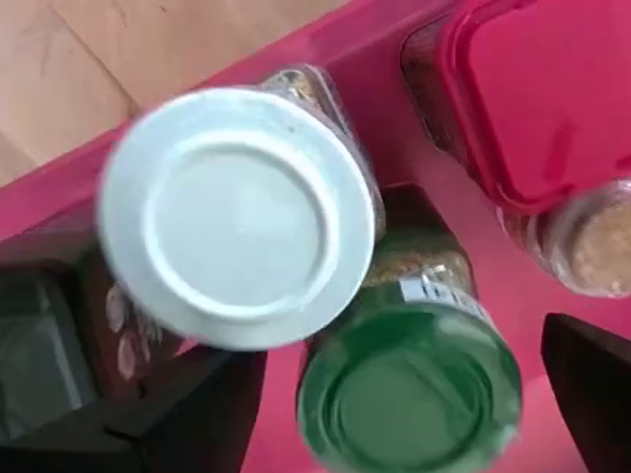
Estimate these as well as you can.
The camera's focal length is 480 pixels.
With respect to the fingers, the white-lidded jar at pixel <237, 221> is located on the left.
